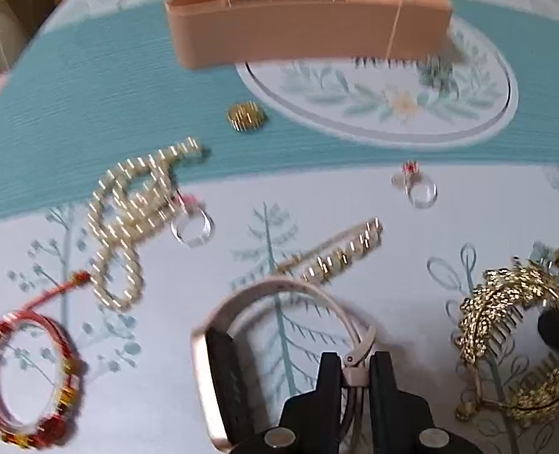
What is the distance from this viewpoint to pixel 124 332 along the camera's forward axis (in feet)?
0.487

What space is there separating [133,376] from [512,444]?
6.24 inches

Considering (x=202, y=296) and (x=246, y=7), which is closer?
(x=202, y=296)

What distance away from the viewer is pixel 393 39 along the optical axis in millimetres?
217

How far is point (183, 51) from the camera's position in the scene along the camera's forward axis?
22.1 cm

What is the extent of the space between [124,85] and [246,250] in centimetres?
15.7

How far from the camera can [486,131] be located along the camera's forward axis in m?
0.200

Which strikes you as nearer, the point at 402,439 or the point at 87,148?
the point at 402,439

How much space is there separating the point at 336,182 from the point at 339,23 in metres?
0.107

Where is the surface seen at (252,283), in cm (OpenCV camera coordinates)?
(-1.1, 2.1, 14.4)

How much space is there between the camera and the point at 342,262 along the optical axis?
15.9 centimetres

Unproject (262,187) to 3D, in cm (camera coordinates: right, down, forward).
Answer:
(-0.8, -1.9, 18.1)

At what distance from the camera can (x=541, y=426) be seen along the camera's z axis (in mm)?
116

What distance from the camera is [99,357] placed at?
14.3cm

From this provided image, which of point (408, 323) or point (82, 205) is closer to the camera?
point (408, 323)

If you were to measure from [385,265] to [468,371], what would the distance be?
0.189 ft

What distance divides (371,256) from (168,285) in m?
0.089

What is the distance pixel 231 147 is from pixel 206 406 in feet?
0.420

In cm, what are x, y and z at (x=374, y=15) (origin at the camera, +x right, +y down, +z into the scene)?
(5.2, -13.1, 20.2)

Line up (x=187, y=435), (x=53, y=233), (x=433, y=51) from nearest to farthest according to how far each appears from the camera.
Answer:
1. (x=187, y=435)
2. (x=53, y=233)
3. (x=433, y=51)

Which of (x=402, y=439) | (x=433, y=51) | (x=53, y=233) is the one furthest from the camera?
(x=433, y=51)

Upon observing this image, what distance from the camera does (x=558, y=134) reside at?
202mm

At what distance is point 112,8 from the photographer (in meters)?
0.303
